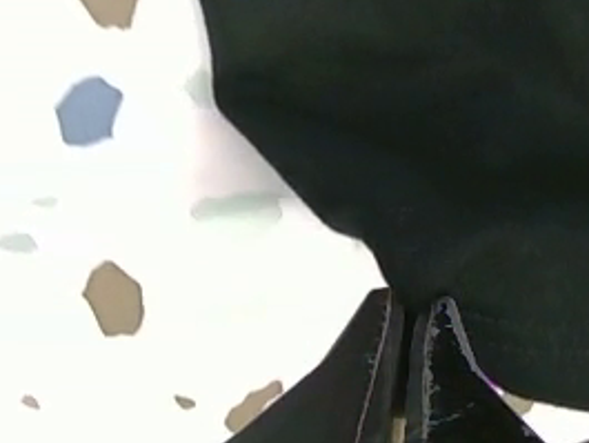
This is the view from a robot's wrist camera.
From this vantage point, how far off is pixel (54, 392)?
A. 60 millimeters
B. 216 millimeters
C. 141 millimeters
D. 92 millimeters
B
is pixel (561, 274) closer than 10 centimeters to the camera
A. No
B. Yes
A
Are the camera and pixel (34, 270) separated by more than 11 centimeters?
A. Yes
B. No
A
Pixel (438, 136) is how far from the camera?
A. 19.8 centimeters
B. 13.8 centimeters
A
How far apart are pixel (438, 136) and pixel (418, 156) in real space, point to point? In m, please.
0.007 meters
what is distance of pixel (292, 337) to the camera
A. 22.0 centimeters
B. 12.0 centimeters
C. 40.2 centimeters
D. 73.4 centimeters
A
